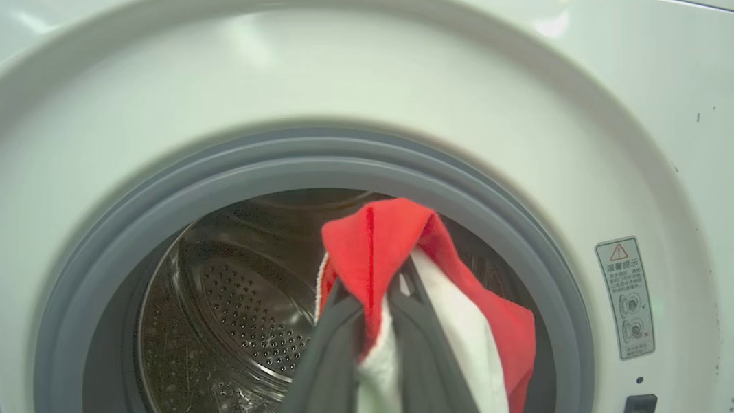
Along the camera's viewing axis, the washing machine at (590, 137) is 17 cm out.
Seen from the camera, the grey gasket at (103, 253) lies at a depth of 18 cm.
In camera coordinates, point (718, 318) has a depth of 18 cm.
